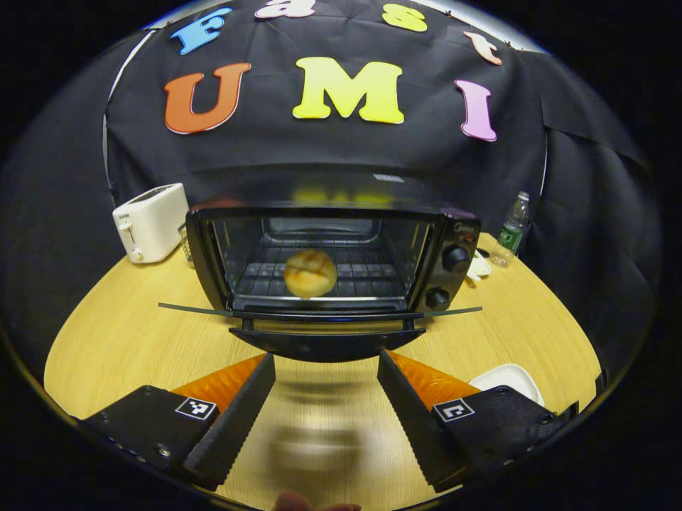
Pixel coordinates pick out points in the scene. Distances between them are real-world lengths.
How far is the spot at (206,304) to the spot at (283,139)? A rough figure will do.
55 centimeters
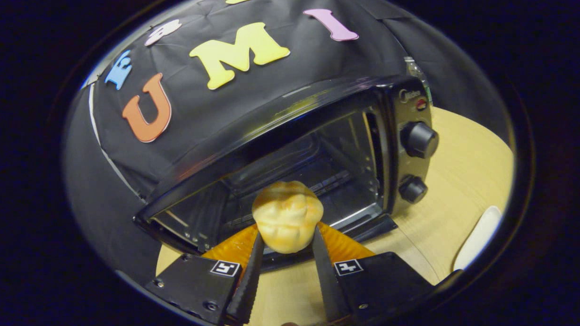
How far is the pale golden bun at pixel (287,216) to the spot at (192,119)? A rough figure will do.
59 centimeters
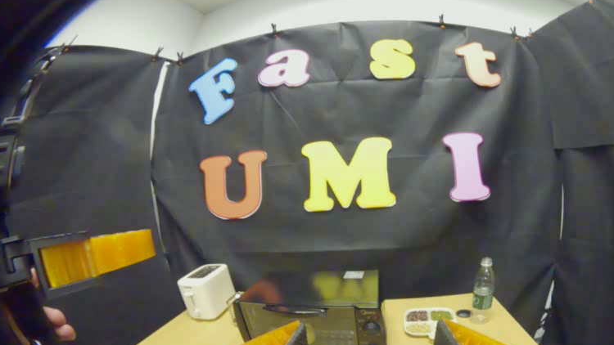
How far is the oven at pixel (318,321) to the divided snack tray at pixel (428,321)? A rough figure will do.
32 centimeters
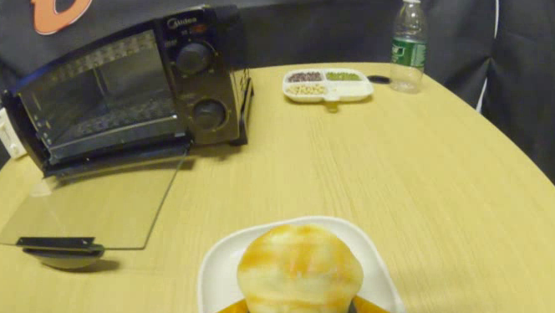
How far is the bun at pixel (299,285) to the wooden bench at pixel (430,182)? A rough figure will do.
21 centimeters
